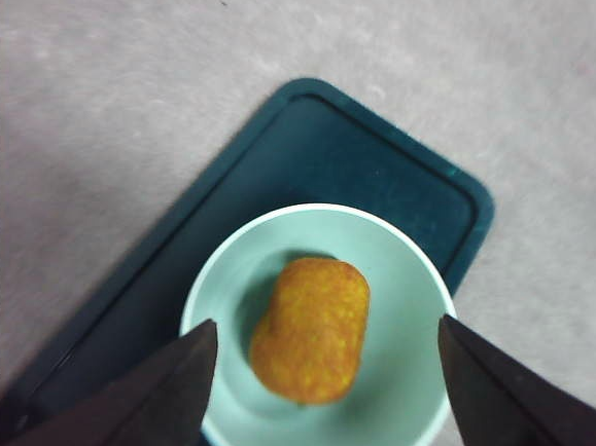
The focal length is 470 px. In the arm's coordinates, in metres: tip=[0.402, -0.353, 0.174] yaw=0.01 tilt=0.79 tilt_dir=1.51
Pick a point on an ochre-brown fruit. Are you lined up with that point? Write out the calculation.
Ochre-brown fruit: at (310, 329)
Where the gripper would land if it went straight down: (318, 371)
Offset right in the image ≈ -0.004 m
Offset up in the image ≈ 0.018 m
Image right, in the arm's axes = (cos(yaw), sin(yaw)) = (cos(0.01), sin(0.01)) = (1.000, 0.010)
Image up, in the arm's axes = (-sin(yaw), cos(yaw)) = (-0.010, 1.000)
Move = offset right · image right + offset up · image up = -0.004 · (1.000, 0.010) + 0.018 · (-0.010, 1.000) = (-0.004, 0.018) m
Goal = tip + move = (0.402, -0.353) + (-0.004, 0.018) = (0.398, -0.335) m
Distance to move = √((-0.004)² + 0.018²) = 0.018 m
Lined up (within 0.02 m)? 0.018 < 0.02, so yes
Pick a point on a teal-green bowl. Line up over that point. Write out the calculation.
Teal-green bowl: at (410, 311)
Where the gripper would land if it went straight down: (318, 371)
Offset right in the image ≈ 0.046 m
Offset up in the image ≈ 0.032 m
Image right, in the arm's axes = (cos(yaw), sin(yaw)) = (cos(0.01), sin(0.01)) = (1.000, 0.010)
Image up, in the arm's axes = (-sin(yaw), cos(yaw)) = (-0.010, 1.000)
Move = offset right · image right + offset up · image up = 0.046 · (1.000, 0.010) + 0.032 · (-0.010, 1.000) = (0.046, 0.032) m
Goal = tip + move = (0.402, -0.353) + (0.046, 0.032) = (0.448, -0.321) m
Distance to move = √(0.046² + 0.032²) = 0.056 m
Lined up to begin with (within 0.02 m)? 0.056 ≥ 0.02, so no
